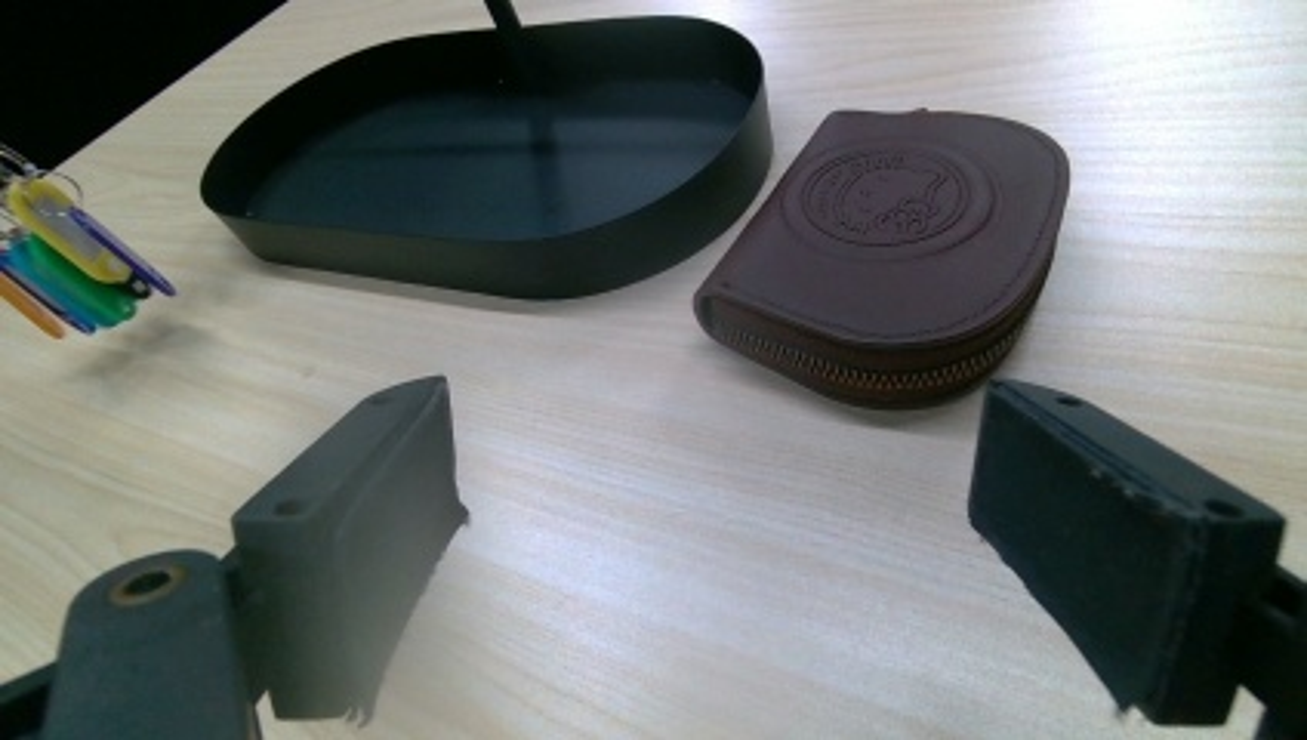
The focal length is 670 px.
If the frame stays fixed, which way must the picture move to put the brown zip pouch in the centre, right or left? Left
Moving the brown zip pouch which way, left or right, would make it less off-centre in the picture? Left
